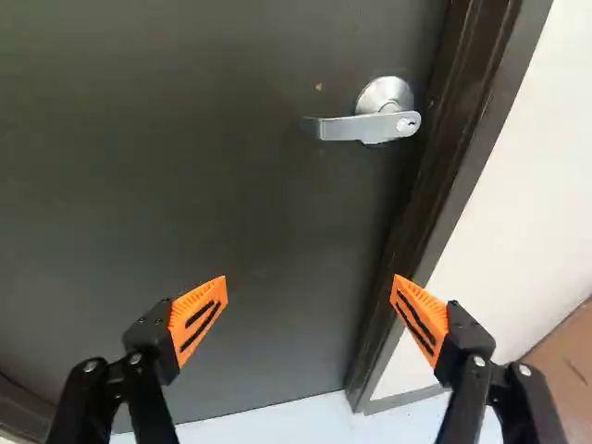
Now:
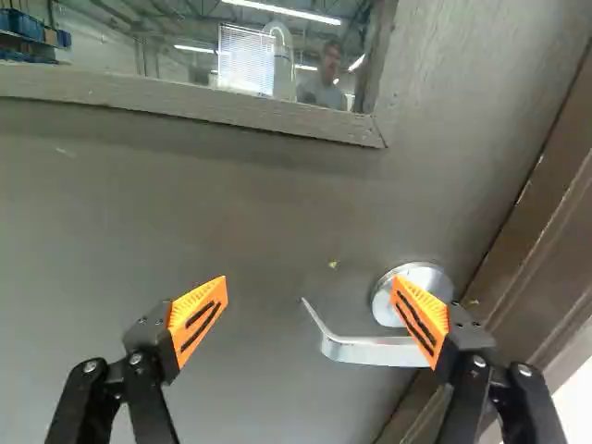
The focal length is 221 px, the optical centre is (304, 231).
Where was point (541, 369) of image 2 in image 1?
[476, 122]
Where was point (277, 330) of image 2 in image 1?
[285, 168]
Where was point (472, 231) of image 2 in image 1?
[420, 41]
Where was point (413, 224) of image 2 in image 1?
[375, 38]
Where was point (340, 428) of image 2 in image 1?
[348, 265]
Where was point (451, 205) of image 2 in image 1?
[401, 16]
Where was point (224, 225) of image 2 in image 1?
[227, 60]
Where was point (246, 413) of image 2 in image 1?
[274, 258]
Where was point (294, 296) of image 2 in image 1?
[293, 129]
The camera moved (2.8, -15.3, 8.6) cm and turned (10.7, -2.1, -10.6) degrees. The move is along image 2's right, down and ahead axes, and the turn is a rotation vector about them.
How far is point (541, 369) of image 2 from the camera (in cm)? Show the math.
Match in image 1: (476, 122)
Lens distortion: too large to triangulate
Depth ≈ 17.5 cm
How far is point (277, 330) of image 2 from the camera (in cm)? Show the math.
Match in image 1: (285, 168)
Lens distortion: small
With the camera's turn undone = (285, 168) rotated by (-10.7, 2.1, 10.6) degrees = (301, 209)
Parallax in y = 209 − 330 = -121 px
Pixels from centre = 209 − 231 = -22 px
Depth = (focal length × move down − pixels from centre × move ahead) / parallax = (221 × (-15.3) − (-22) × 8.6) / (-121) = (-3381.3 − (-189.2)) / (-121) = -3192.1 / (-121) = 26.4 cm
